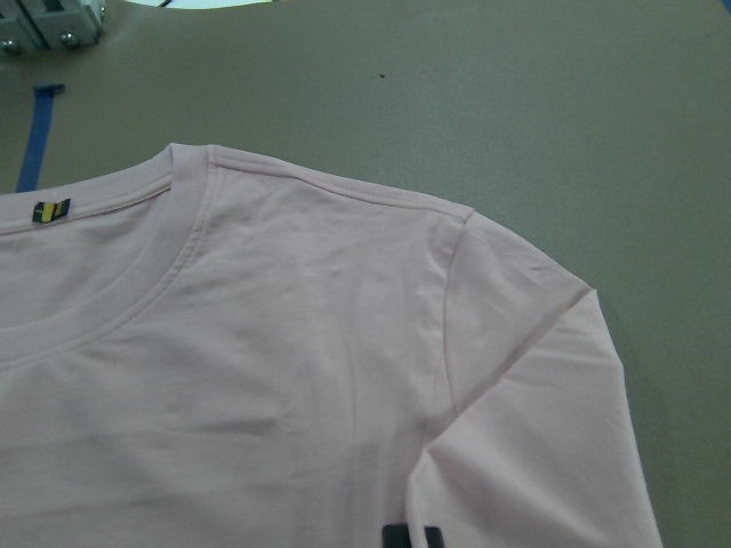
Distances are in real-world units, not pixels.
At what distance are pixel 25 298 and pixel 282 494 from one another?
144 mm

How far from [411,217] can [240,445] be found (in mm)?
124

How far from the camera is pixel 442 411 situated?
0.20 m

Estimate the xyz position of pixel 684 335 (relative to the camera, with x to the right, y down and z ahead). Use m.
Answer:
(0.130, 0.026, 0.216)

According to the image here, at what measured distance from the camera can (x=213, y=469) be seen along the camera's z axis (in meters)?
0.20

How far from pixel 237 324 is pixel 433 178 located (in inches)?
4.60

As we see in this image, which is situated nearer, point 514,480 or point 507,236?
point 514,480

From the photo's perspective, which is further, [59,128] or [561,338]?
[59,128]

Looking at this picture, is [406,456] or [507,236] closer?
[406,456]

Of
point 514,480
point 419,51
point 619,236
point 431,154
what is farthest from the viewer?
point 419,51

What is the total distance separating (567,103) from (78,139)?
0.850ft

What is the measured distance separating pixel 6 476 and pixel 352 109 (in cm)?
22.5

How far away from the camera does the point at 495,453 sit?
0.620ft

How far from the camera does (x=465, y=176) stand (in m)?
0.26

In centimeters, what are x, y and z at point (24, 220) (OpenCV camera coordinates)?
(-16.3, -2.5, 25.1)

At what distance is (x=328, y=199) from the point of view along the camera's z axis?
0.831 feet

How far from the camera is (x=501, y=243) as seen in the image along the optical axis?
0.24 metres

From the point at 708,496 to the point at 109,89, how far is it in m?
0.34

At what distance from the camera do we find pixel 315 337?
0.22m

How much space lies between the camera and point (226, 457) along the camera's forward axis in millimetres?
197

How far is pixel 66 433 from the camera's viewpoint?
0.666 ft

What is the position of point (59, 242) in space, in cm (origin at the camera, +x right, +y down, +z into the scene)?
(-14.3, -1.4, 24.5)

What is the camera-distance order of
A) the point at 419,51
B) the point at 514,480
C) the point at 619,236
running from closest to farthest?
the point at 514,480 < the point at 619,236 < the point at 419,51
